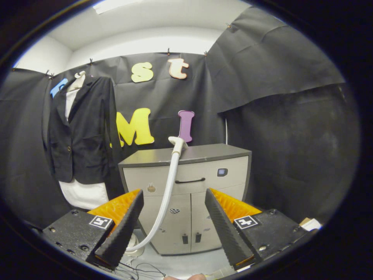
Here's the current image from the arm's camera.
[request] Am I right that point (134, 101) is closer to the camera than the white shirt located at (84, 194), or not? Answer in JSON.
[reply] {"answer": false}
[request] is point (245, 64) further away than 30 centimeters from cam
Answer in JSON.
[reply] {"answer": true}
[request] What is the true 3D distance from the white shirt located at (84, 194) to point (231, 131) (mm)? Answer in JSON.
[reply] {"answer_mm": 1031}
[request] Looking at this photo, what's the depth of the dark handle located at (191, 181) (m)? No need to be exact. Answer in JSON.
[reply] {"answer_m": 0.44}
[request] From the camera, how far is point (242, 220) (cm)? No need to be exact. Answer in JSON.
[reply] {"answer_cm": 7}
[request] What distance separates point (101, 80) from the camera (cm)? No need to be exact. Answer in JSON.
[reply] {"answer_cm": 46}
